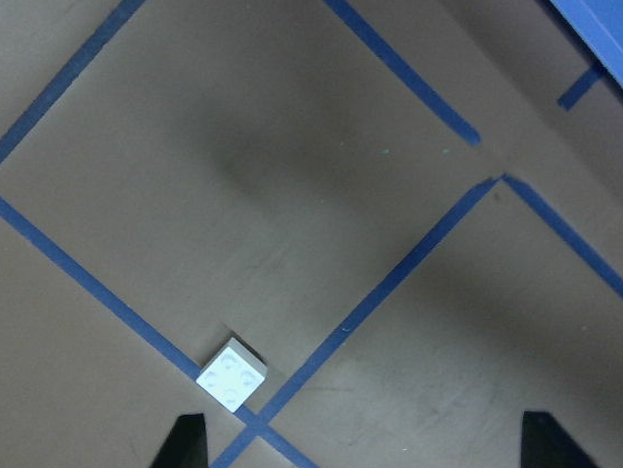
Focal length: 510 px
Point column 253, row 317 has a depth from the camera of 34 centimetres.
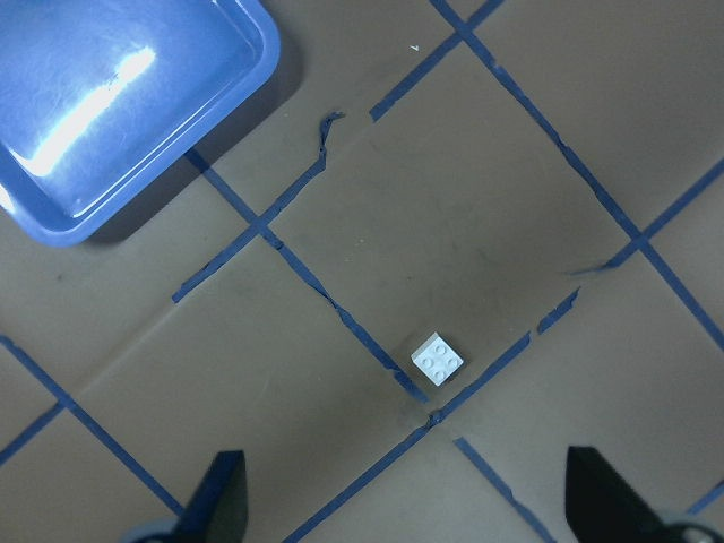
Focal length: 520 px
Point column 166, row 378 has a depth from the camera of 47 centimetres.
